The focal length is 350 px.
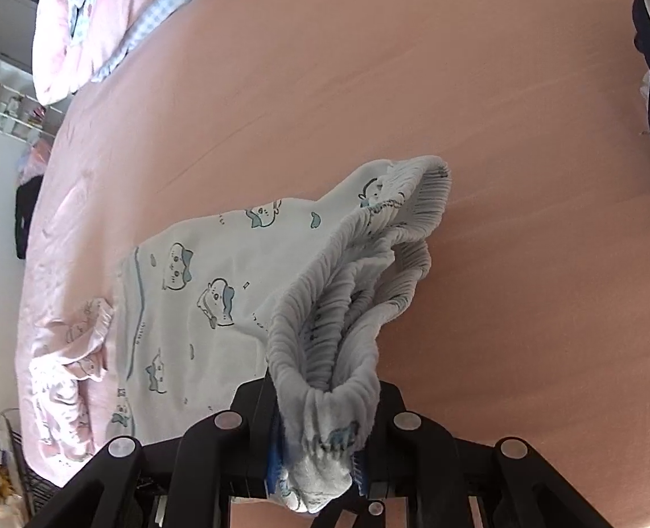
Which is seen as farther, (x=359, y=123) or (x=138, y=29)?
(x=138, y=29)

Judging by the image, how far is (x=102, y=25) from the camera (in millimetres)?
515

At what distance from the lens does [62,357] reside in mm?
295

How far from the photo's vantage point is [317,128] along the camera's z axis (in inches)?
8.85

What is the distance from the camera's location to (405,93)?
0.192m

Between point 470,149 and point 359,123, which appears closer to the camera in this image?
point 470,149

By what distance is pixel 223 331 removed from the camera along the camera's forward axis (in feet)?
0.692

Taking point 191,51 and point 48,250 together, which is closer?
point 191,51

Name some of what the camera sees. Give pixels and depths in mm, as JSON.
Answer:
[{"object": "legs", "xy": [209, 288], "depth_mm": 229}, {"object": "crumpled pink garment", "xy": [66, 362], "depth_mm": 295}]

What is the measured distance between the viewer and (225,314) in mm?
214

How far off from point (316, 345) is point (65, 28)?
0.887 meters

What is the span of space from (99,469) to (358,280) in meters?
0.084

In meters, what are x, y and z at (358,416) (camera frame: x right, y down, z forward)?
(0.007, 0.033, 0.072)

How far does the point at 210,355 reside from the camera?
21.3cm

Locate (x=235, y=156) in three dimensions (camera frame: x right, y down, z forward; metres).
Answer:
(-0.070, -0.085, 0.267)

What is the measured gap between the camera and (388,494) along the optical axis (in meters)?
0.064

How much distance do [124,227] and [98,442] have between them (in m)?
0.254

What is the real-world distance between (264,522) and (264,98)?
12.25 inches
